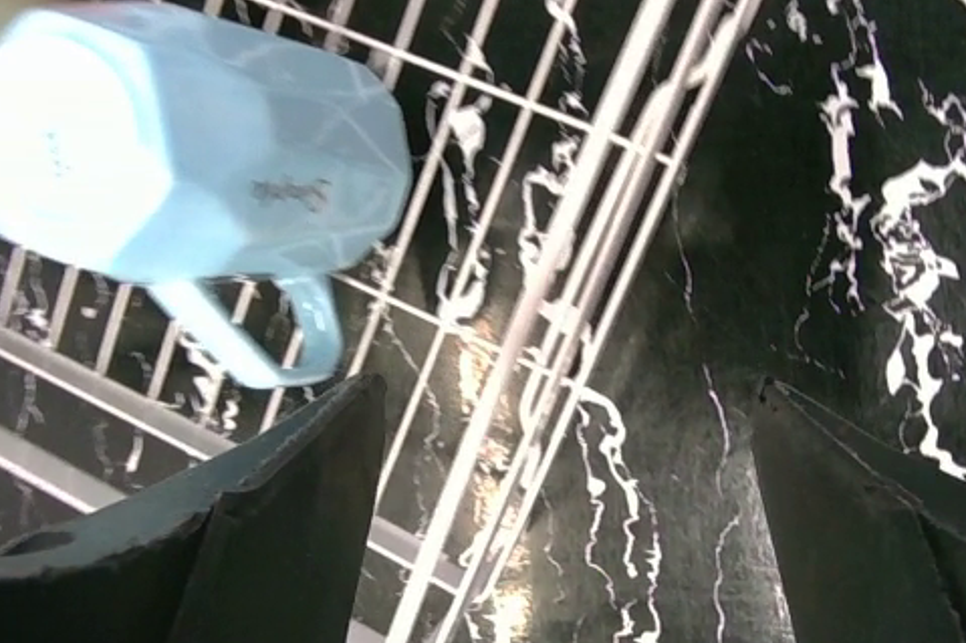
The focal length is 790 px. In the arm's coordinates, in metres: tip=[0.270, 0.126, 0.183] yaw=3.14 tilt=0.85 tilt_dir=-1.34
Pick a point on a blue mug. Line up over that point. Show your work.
Blue mug: at (162, 150)
Going straight down, the gripper lands at: (680, 327)
Error right in the picture ≈ -0.098 m
Error up in the picture ≈ 0.054 m
Picture right, in the arm's axes = (cos(yaw), sin(yaw)) = (cos(3.14), sin(3.14)) = (-1.000, 0.002)
Picture up, in the arm's axes = (-sin(yaw), cos(yaw)) = (-0.002, -1.000)
Move = error right · picture right + error up · picture up = -0.098 · (-1.000, 0.002) + 0.054 · (-0.002, -1.000) = (0.098, -0.054) m
Target = tip + move = (0.270, 0.126) + (0.098, -0.054) = (0.368, 0.072) m
Distance to move = √(0.098² + (-0.054)²) = 0.112 m
Lined up before moving (within 0.02 m)? 0.112 ≥ 0.02, so no
